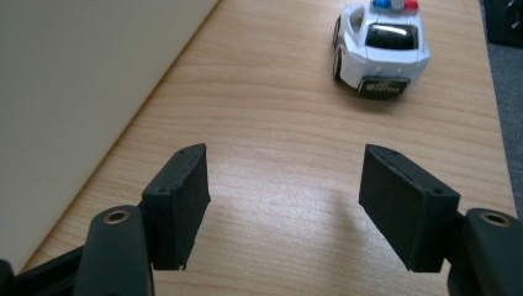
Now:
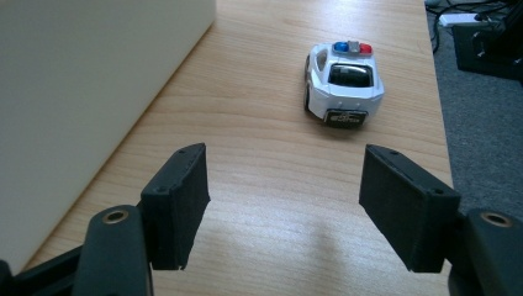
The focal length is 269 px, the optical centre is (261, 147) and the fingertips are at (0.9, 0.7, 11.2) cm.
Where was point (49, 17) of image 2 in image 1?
out of view
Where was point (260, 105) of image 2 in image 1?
[285, 74]
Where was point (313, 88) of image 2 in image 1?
[347, 52]
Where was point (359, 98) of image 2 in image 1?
[401, 62]
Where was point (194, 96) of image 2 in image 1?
[212, 65]
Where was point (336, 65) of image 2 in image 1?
[374, 26]
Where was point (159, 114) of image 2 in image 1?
[175, 84]
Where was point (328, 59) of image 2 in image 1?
[365, 19]
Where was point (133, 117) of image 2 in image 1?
[145, 93]
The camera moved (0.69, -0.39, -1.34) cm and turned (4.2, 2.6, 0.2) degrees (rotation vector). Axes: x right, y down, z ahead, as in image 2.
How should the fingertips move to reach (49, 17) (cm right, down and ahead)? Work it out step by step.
Same point in image 1: out of view, so can't triangulate
Depth by eye ~ 9.6 cm
Right of the camera = (x - centre x) * depth / focal length = (49 - 261) * 9.6 / 269 = -7.6 cm
Down from the camera = (y - centre y) * depth / focal length = (17 - 147) * 9.6 / 269 = -4.6 cm
Offset = (right, down, depth) - fingertips = (-7.6, -4.6, 9.6) - (0.9, 0.7, 11.2) = (-8.5, -5.3, -1.6) cm
If I closed now, would that point be between the fingertips? no
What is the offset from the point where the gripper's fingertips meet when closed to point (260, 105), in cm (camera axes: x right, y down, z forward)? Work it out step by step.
Same point in image 1: (285, 74)
Lens distortion: small
Corrected for the turn = (285, 74) rotated by (-4.2, -2.6, -0.2) degrees = (272, 95)
Shift in x = 272 - 260 = 12 px
Pixels from centre = 272 - 261 = 11 px
Depth = (focal length * move right - pixels from centre * move ahead) / shift = (269 * 0.69 - 11 * (-1.34)) / 12 = (185.61 - (-14.74)) / 12 = 200.35 / 12 = 16.7 cm
Right of the camera = (x - centre x) * depth / focal length = (260 - 261) * 16.7 / 269 = -0.1 cm
Down from the camera = (y - centre y) * depth / focal length = (105 - 147) * 16.7 / 269 = -2.6 cm
Offset = (right, down, depth) - fingertips = (-0.1, -2.6, 16.7) - (0.9, 0.7, 11.2) = (-1.0, -3.3, 5.5) cm
If I closed now, would that point be between the fingertips? no
